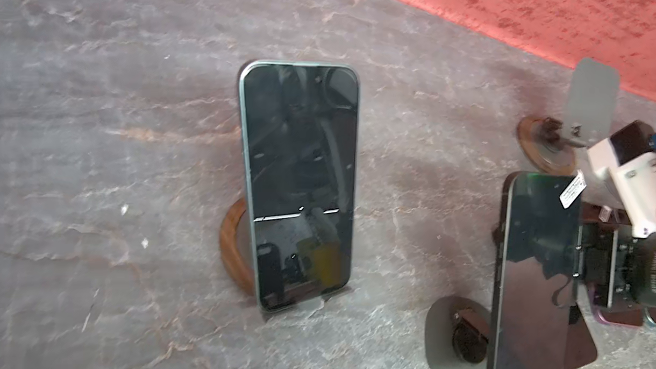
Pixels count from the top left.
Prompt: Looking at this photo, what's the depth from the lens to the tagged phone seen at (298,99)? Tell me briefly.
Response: Roughly 200 millimetres from the viewpoint.

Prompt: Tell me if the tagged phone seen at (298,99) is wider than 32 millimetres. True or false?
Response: True.

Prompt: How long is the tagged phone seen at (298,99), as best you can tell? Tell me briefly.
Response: Maybe 144 millimetres.

